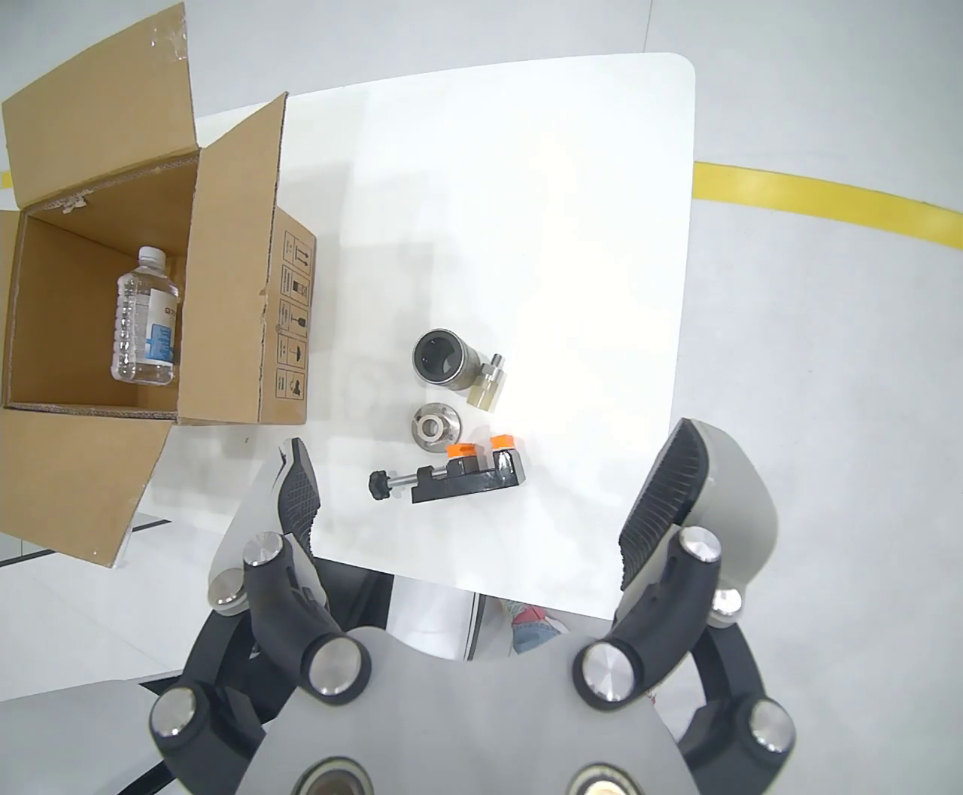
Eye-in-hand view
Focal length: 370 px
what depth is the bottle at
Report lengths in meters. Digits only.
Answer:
0.457
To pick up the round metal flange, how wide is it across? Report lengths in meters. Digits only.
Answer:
0.054
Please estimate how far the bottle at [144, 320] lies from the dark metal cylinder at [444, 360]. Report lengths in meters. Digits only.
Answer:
0.425
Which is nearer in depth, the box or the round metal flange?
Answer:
box
